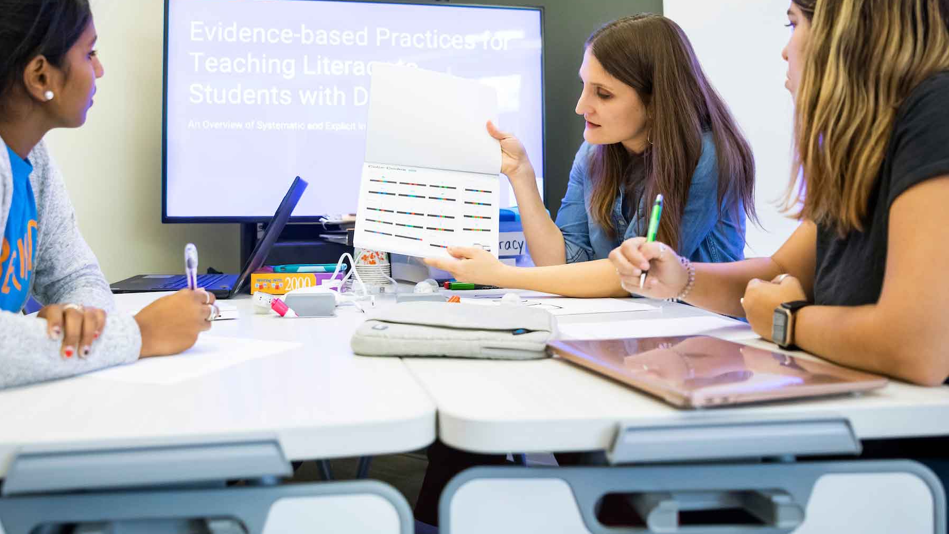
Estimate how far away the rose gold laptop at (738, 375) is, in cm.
88.5
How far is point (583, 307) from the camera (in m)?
1.586
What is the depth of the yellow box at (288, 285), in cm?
177.5
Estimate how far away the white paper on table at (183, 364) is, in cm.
105.8
